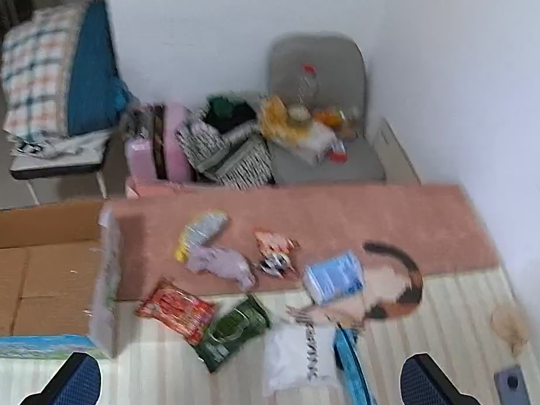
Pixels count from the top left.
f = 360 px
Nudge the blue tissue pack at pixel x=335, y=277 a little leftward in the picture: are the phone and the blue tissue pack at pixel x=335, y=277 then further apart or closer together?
further apart
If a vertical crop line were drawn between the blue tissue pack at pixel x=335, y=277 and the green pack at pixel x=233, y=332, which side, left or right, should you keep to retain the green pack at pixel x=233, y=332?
left
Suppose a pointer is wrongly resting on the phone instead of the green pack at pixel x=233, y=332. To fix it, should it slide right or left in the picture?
left
